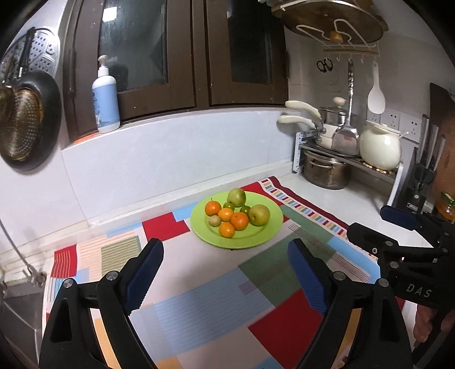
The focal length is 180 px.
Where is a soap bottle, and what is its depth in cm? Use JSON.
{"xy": [103, 87], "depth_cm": 25.3}
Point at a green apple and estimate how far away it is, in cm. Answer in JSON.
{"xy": [259, 213], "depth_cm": 37.3}
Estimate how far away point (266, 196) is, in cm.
51.0
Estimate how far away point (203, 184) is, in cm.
48.8
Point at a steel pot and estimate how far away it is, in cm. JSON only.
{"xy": [326, 172], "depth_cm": 51.2}
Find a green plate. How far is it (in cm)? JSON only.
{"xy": [252, 236], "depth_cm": 36.0}
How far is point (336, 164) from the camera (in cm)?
48.2
